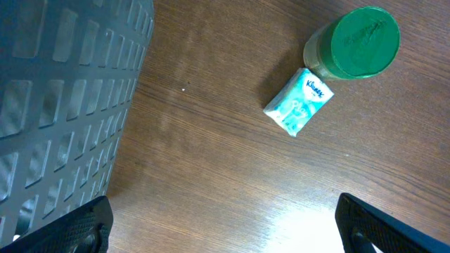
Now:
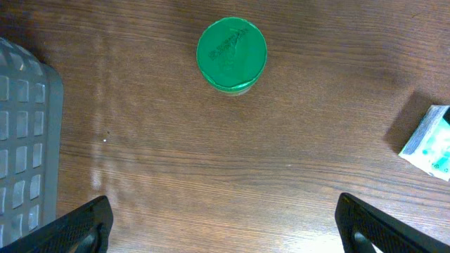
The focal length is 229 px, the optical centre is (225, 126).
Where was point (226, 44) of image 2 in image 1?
[361, 34]
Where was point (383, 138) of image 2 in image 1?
[436, 152]
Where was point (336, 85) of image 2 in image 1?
[413, 94]
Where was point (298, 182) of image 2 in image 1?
[349, 171]
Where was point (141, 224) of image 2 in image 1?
[198, 176]
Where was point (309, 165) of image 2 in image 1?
[363, 159]
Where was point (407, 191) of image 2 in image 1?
[437, 201]
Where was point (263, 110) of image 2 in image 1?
[341, 100]
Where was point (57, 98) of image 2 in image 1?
[149, 35]
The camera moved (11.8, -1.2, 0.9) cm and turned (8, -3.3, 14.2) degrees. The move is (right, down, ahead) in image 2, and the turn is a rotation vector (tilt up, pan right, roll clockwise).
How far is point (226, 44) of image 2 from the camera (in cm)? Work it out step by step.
Same point in image 1: (361, 34)
Lens distortion: small
Corrected for the turn = (361, 34) rotated by (-8, 3.3, -14.2) degrees = (349, 36)
Disparity in x = 349 - 226 = 123 px
Pixels from centre = 349 - 225 = 124 px
Depth = (focal length * move right - pixels from centre * move ahead) / disparity = (229 * 11.8 - 124 * 0.9) / 123 = (2702.2 - 111.6) / 123 = 2590.6 / 123 = 21.1 cm
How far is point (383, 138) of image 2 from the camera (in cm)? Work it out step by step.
Same point in image 1: (436, 152)
Lens distortion: small
Corrected for the turn = (436, 152) rotated by (-8, 3.3, -14.2) degrees = (468, 129)
Disparity in x = 468 - 383 = 85 px
Pixels from centre = 468 - 225 = 243 px
Depth = (focal length * move right - pixels from centre * move ahead) / disparity = (229 * 11.8 - 243 * 0.9) / 85 = (2702.2 - 218.7) / 85 = 2483.5 / 85 = 29.2 cm
